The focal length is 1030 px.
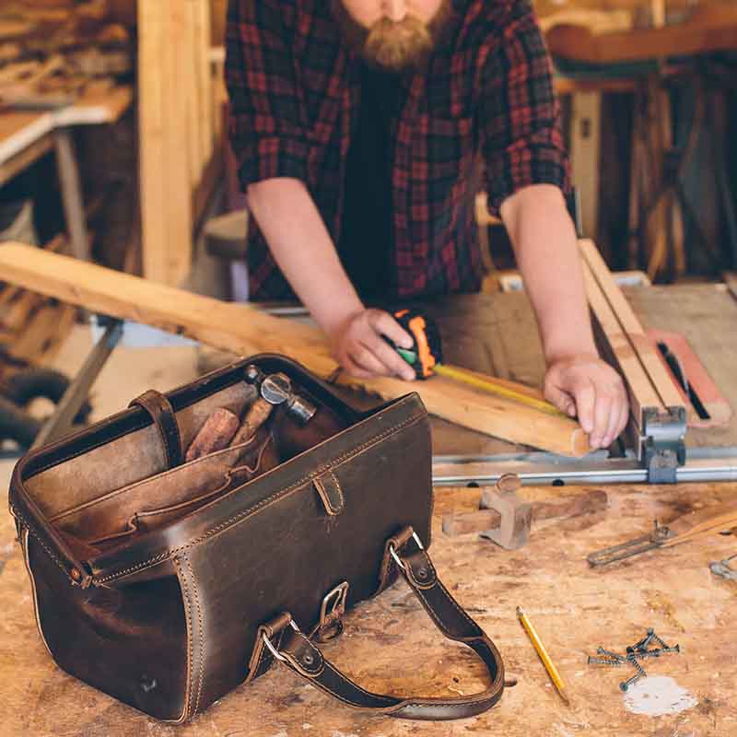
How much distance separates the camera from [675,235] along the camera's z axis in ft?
15.2

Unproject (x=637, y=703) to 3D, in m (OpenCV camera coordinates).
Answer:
(0.28, 0.34, 1.06)

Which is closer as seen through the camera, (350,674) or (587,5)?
(350,674)

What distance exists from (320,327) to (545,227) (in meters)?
0.44

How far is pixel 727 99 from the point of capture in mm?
4605

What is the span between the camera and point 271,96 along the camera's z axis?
6.35 ft

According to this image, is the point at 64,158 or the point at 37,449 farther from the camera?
the point at 64,158

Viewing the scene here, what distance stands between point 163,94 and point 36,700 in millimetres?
3292

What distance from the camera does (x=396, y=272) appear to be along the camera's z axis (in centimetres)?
223

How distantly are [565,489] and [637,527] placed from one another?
5.1 inches

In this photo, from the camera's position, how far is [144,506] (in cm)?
115

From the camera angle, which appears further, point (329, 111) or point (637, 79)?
point (637, 79)

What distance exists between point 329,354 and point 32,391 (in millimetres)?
1719

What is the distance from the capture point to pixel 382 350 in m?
1.64

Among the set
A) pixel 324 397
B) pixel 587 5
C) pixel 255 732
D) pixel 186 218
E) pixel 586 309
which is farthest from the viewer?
pixel 587 5

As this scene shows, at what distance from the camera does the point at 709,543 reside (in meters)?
1.33

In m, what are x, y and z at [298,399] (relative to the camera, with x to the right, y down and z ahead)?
(-0.09, 0.04, 1.30)

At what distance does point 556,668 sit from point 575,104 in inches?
163

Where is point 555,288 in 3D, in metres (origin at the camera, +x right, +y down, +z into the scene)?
(0.32, -0.14, 1.75)

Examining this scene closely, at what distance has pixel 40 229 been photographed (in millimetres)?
4914

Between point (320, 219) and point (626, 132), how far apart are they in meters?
3.50

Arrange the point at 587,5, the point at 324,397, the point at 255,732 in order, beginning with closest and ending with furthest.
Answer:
the point at 255,732 < the point at 324,397 < the point at 587,5

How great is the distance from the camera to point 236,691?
109 centimetres
